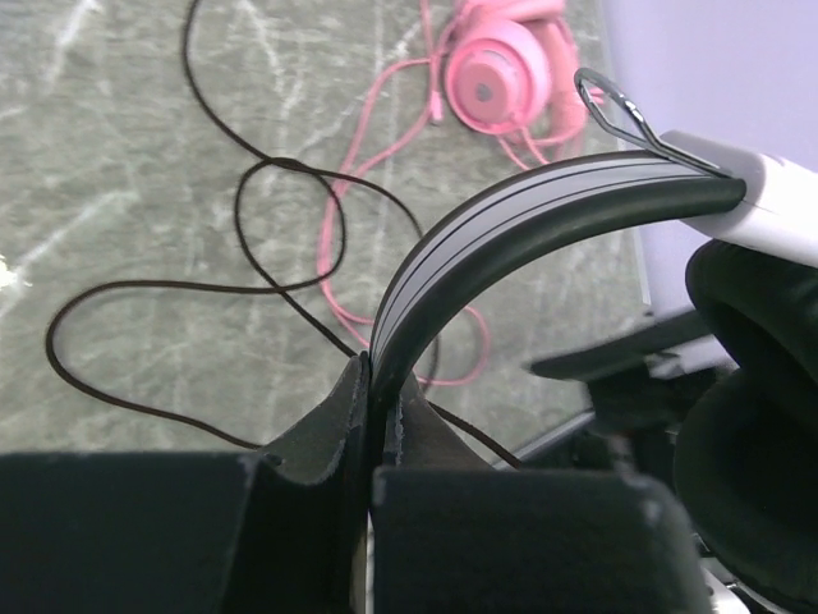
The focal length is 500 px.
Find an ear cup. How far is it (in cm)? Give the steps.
Position in the image: (499, 79)
Opposite edges: (445, 77), (548, 77)
Size in the image = 548 - 445 = 103 px
Real size: about 10.0 cm
Depth = focal length * real size / size in the image = 500 * 10.0 / 103 = 48.5 cm
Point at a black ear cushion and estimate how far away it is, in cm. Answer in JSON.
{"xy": [745, 470], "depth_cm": 16.1}
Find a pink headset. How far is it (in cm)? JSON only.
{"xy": [509, 50], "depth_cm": 45.0}
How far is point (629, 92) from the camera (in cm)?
76.1
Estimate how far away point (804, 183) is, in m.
0.092
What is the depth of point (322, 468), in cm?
7.3
